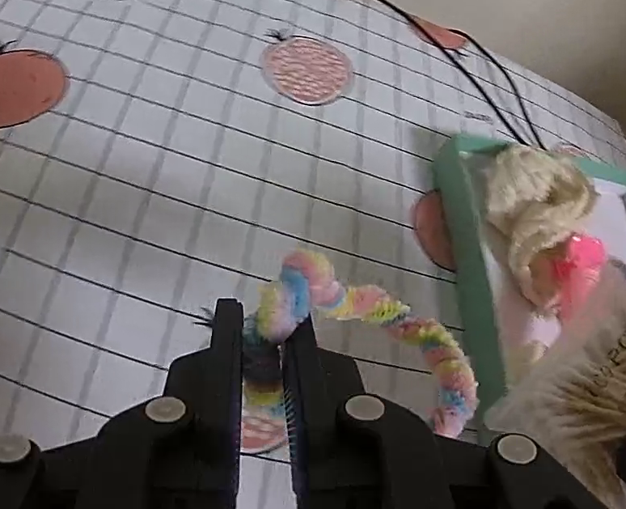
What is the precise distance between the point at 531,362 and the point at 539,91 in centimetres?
28.9

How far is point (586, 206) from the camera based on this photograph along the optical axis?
0.938ft

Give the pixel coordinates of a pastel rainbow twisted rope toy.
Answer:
[374,317]

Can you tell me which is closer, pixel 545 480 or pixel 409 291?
pixel 545 480

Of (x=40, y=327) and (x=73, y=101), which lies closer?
(x=40, y=327)

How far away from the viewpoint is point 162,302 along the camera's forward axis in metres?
0.23

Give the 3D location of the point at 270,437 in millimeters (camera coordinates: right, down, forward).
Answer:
(-18, 85, 218)

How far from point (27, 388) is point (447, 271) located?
0.23 meters

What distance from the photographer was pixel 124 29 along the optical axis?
0.930 feet

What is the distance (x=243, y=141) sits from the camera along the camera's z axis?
0.920 feet

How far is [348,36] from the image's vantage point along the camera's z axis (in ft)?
1.17

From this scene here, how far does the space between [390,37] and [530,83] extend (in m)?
0.15

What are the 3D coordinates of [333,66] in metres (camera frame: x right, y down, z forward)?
(0.016, -0.132, 0.334)

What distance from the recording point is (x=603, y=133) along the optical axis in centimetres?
44.5

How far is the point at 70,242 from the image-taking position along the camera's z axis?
0.22 meters

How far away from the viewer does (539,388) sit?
169mm

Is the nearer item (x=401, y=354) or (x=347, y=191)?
(x=401, y=354)

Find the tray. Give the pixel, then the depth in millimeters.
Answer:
(459, 197), 292 millimeters
